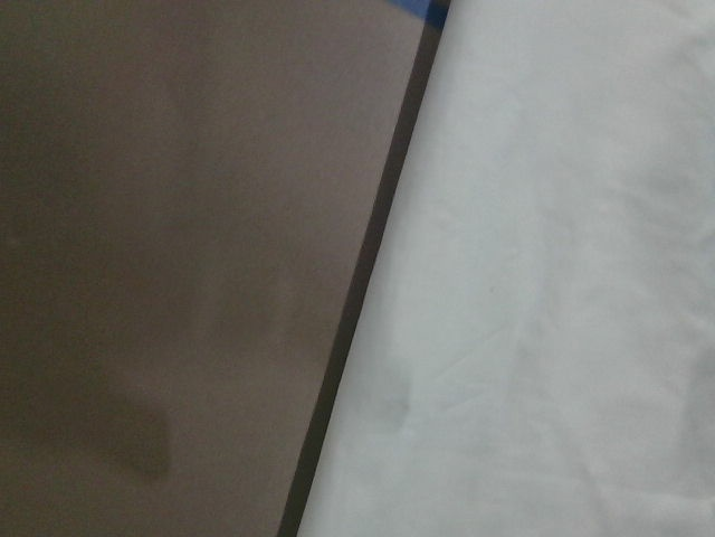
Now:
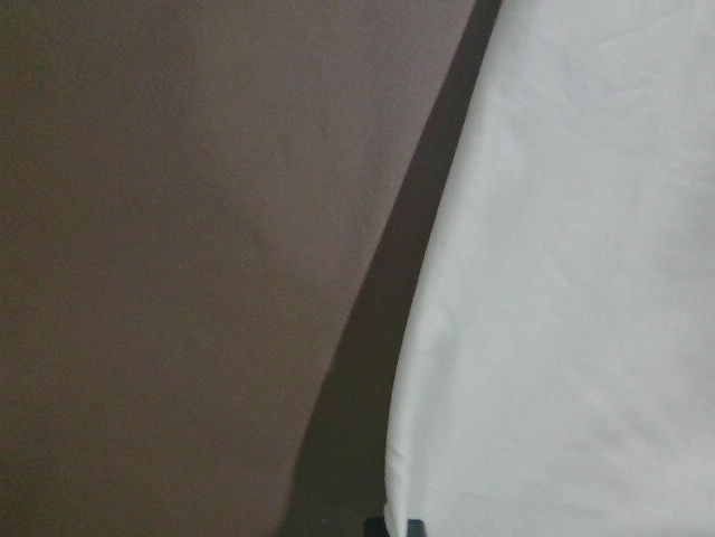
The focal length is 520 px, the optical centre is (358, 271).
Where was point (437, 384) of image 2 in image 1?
out of view
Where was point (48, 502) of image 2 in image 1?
out of view
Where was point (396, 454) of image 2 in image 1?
out of view
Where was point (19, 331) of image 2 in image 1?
out of view
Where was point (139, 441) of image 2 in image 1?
out of view
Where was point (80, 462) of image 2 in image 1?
out of view
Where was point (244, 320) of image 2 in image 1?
out of view
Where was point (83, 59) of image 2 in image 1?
out of view
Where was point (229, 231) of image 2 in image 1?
out of view
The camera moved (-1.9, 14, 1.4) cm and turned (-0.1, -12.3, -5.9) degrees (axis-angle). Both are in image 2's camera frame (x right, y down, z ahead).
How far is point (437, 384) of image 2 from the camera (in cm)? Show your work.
Match in image 1: out of view, so can't triangulate
Depth ≈ 17.0 cm
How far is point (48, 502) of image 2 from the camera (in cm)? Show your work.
Match in image 1: out of view, so can't triangulate
Depth ≈ 15.9 cm
